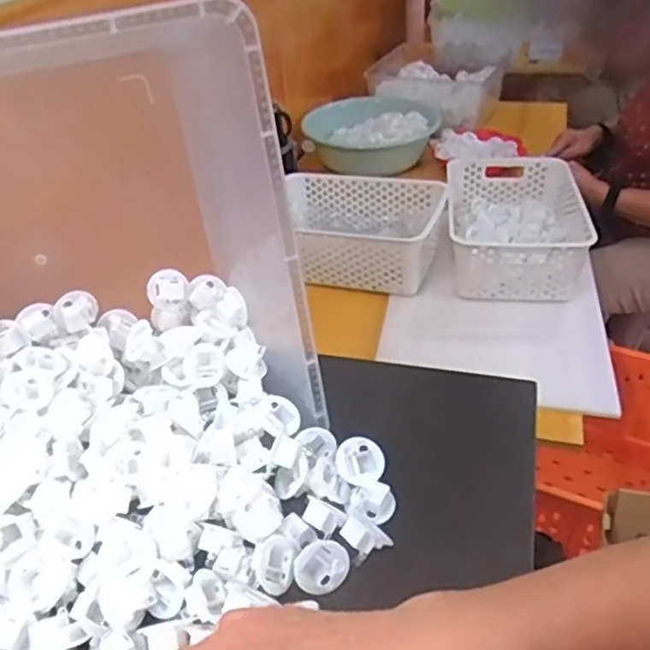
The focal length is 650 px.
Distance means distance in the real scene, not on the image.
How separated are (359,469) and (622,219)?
113.4cm

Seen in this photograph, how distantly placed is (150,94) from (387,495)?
32.9cm

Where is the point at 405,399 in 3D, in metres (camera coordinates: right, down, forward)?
(0.063, 0.058, 0.502)

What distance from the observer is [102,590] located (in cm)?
36.8

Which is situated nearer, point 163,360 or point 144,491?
point 144,491

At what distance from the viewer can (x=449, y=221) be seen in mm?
1108

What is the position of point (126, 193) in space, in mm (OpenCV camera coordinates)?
(-155, -102, 502)

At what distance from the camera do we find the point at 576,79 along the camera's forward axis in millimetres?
2144

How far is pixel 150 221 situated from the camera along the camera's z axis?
0.516 meters

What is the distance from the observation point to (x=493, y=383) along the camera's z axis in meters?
0.513

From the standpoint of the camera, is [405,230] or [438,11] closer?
[405,230]

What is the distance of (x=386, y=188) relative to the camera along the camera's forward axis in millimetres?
1158

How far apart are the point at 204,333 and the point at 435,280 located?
61.7 centimetres

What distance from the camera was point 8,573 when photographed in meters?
0.377

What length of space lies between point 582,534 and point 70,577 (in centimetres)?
87.2

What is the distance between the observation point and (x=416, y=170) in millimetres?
1492

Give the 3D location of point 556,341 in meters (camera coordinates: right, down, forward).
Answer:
(0.375, 0.027, 1.047)

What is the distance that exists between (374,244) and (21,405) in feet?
2.119

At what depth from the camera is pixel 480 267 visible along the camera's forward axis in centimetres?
98.3

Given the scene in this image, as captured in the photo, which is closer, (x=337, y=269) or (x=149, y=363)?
(x=149, y=363)

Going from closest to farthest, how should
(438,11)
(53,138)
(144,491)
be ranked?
(144,491), (53,138), (438,11)

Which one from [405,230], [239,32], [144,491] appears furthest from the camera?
[405,230]

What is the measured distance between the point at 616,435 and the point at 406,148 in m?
0.758
